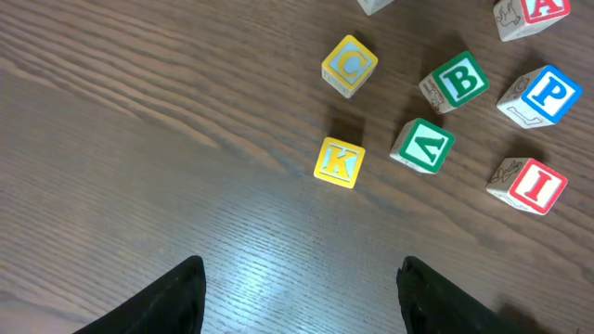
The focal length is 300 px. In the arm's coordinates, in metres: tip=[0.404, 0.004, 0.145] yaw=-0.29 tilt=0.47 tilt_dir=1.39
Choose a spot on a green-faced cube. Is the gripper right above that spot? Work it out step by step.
Green-faced cube: pixel (423, 144)
Going straight down, the gripper lands at: (308, 210)
Offset right in the image ≈ 0.081 m
Offset up in the image ≈ 0.051 m
Image right, in the arm's axes = (cos(yaw), sin(yaw)) = (cos(-0.29), sin(-0.29)) = (0.958, -0.286)
Image up, in the arm's axes = (-sin(yaw), cos(yaw)) = (0.286, 0.958)
Move = offset right × image right + offset up × image up = 0.081 × (0.958, -0.286) + 0.051 × (0.286, 0.958) = (0.092, 0.026) m
Goal = tip + move = (0.404, 0.004) + (0.092, 0.026) = (0.496, 0.030) m
Distance to move = √(0.092² + 0.026²) = 0.096 m
Lined up (within 0.02 m)? 0.096 ≥ 0.02, so no
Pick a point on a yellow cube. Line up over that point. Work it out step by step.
Yellow cube: pixel (341, 154)
Going straight down, the gripper lands at: (308, 210)
Offset right in the image ≈ 0.024 m
Offset up in the image ≈ 0.044 m
Image right, in the arm's axes = (cos(yaw), sin(yaw)) = (cos(-0.29), sin(-0.29)) = (0.958, -0.286)
Image up, in the arm's axes = (-sin(yaw), cos(yaw)) = (0.286, 0.958)
Move = offset right × image right + offset up × image up = 0.024 × (0.958, -0.286) + 0.044 × (0.286, 0.958) = (0.036, 0.035) m
Goal = tip + move = (0.404, 0.004) + (0.036, 0.035) = (0.440, 0.039) m
Distance to move = √(0.036² + 0.035²) = 0.050 m
Already lined up (within 0.02 m)? 0.050 ≥ 0.02, so no
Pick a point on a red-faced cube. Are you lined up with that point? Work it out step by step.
Red-faced cube: pixel (526, 185)
Going straight down, the gripper lands at: (308, 210)
Offset right in the image ≈ 0.151 m
Offset up in the image ≈ 0.023 m
Image right, in the arm's axes = (cos(yaw), sin(yaw)) = (cos(-0.29), sin(-0.29)) = (0.958, -0.286)
Image up, in the arm's axes = (-sin(yaw), cos(yaw)) = (0.286, 0.958)
Move = offset right × image right + offset up × image up = 0.151 × (0.958, -0.286) + 0.023 × (0.286, 0.958) = (0.151, -0.021) m
Goal = tip + move = (0.404, 0.004) + (0.151, -0.021) = (0.555, -0.017) m
Distance to move = √(0.151² + (-0.021)²) = 0.152 m
Lined up (within 0.02 m)? 0.152 ≥ 0.02, so no
